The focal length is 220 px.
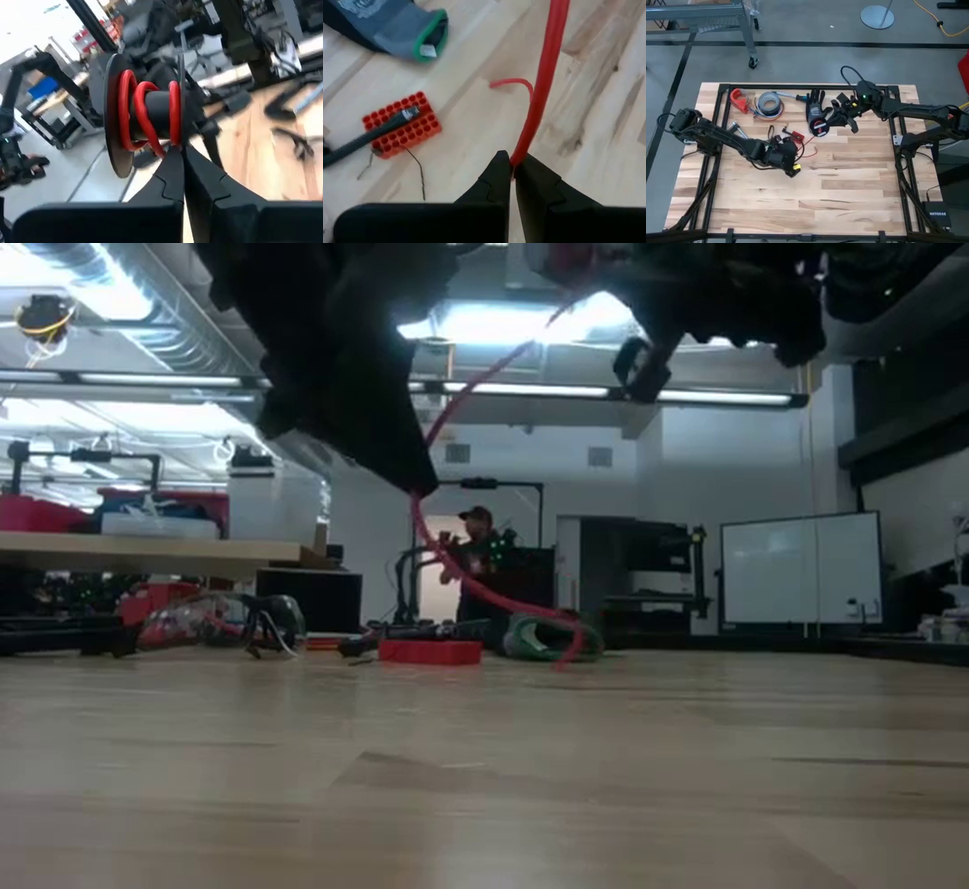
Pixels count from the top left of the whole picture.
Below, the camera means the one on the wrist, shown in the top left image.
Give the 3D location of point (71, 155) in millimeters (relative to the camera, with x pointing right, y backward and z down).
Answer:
(-1403, -3366, 525)

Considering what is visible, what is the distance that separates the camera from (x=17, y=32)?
444.1cm

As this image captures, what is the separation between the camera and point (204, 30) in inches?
89.56

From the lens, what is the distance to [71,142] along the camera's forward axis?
11.941 ft

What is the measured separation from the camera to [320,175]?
338 millimetres

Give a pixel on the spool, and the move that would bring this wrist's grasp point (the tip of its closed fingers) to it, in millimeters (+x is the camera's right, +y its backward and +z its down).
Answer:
[146, 107], offset (-17, -4, -25)

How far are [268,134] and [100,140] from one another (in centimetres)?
292.5

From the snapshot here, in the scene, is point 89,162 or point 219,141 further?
point 89,162

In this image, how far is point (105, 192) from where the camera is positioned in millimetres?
2102

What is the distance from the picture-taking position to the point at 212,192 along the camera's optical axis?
0.207 feet

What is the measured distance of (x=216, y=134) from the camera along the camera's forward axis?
287 millimetres

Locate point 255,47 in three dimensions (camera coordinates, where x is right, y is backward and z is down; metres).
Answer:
(0.219, -0.509, -0.172)

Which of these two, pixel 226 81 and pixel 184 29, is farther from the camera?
pixel 184 29

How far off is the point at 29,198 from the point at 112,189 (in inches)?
65.90

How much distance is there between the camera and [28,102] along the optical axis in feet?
11.640

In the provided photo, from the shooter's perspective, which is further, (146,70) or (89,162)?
(89,162)

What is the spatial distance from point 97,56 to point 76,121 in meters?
3.691

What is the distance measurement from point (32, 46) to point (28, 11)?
2.417 ft
